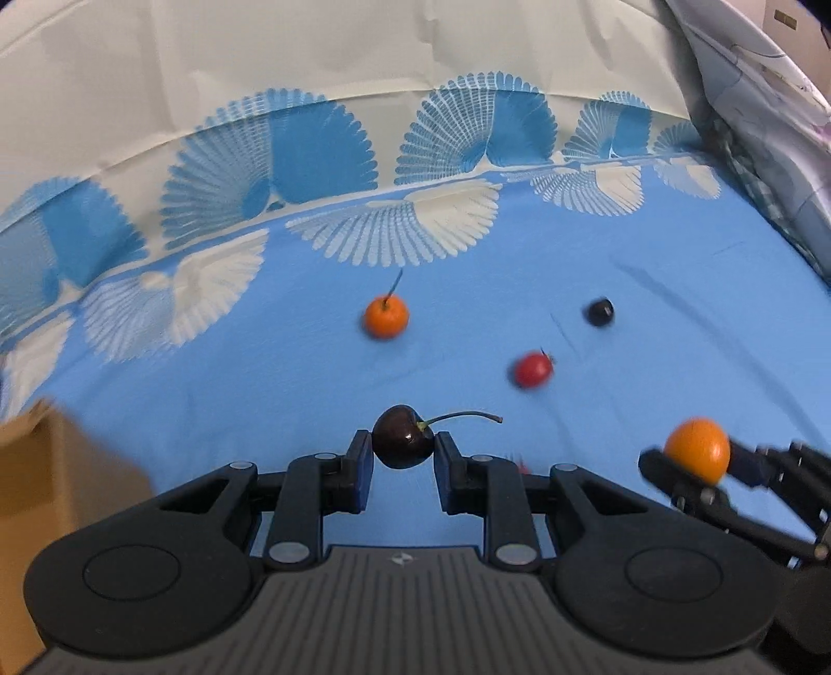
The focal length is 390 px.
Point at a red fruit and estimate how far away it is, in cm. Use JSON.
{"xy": [535, 366], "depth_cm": 31.1}
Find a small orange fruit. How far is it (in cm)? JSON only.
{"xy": [699, 444], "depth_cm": 14.5}
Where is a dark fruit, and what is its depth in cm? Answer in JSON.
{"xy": [402, 436], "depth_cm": 14.4}
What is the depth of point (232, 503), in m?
0.07
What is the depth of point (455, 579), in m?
0.05
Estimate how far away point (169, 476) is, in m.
0.27
